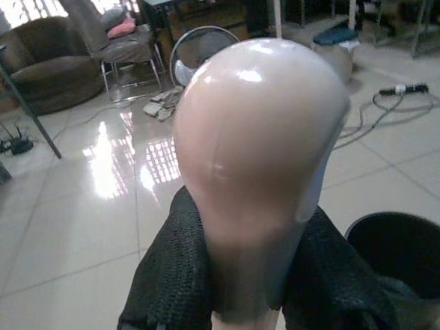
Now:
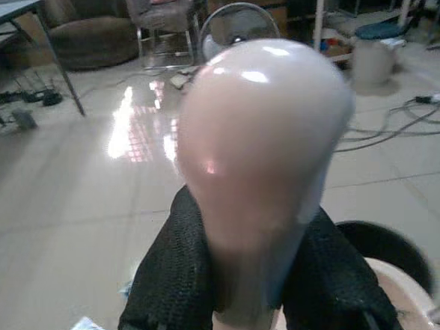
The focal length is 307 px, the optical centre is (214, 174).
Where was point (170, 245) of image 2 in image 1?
on the gripper
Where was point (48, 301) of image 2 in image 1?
out of view
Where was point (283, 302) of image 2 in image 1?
on the gripper
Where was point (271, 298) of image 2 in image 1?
on the gripper
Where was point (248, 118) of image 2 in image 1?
moved
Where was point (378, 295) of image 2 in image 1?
on the gripper
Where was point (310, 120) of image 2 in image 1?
moved
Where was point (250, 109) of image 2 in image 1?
moved
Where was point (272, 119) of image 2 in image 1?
moved
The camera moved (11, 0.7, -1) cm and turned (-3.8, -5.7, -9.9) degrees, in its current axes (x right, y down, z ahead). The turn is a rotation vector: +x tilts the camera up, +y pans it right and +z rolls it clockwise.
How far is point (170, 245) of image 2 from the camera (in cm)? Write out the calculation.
Match in image 1: it moves with the camera, so can't triangulate
Depth ≈ 6.3 cm
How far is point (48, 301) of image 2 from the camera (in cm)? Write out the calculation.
Match in image 1: out of view, so can't triangulate
Depth ≈ 91.4 cm
